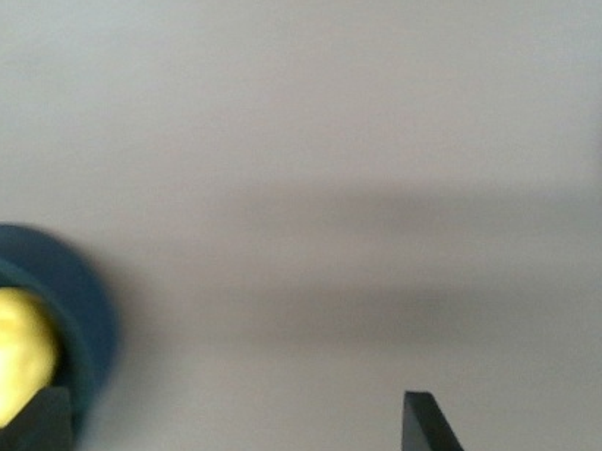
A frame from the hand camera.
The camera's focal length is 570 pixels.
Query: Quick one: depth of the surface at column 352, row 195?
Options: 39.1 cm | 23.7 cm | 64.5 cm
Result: 39.1 cm
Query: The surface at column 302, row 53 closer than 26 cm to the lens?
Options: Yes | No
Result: No
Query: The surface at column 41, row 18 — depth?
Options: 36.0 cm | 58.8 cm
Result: 36.0 cm
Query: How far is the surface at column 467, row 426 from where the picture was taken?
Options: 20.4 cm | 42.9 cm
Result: 42.9 cm
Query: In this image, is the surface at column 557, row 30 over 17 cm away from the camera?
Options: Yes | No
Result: Yes
